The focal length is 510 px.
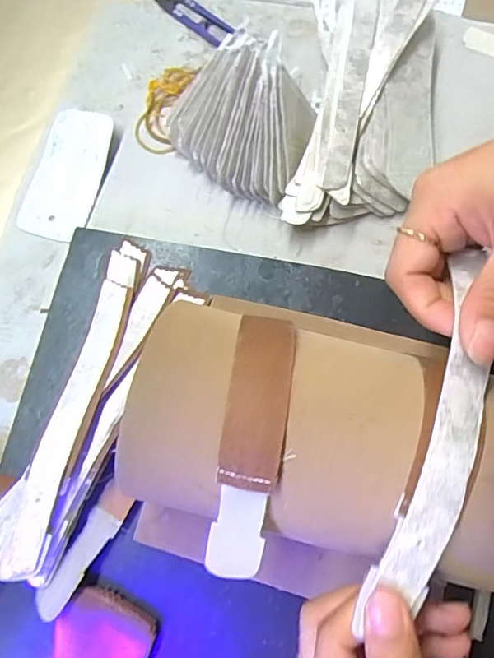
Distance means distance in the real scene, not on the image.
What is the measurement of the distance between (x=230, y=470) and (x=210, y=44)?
0.364 meters

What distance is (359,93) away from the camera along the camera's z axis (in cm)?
36.4

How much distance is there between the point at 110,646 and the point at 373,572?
0.182 meters

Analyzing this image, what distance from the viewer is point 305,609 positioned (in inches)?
9.43

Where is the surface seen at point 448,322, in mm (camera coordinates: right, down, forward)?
(86, -3, 219)

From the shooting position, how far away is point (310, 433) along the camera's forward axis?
20.4 cm

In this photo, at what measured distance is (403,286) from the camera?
0.734 feet

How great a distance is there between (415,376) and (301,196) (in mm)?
184

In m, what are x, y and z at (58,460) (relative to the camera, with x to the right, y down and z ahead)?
(-0.107, 0.074, 0.290)

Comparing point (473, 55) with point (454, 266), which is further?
point (473, 55)

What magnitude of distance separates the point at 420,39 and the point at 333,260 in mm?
178

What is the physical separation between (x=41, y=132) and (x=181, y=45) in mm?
135

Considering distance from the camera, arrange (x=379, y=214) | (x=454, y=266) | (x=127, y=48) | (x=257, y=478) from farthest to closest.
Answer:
(x=127, y=48) > (x=379, y=214) > (x=454, y=266) > (x=257, y=478)

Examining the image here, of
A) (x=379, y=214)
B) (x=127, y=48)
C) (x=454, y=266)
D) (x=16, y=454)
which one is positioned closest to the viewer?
(x=454, y=266)

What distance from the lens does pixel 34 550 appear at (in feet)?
0.948

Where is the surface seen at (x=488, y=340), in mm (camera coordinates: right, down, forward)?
(94, 4, 199)

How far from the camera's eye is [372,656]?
19.9 centimetres

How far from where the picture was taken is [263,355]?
0.215 m

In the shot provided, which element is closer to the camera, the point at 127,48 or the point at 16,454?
the point at 16,454

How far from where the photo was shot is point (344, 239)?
0.379m

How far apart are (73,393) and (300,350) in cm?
15.3

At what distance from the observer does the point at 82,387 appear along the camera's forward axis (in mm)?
306
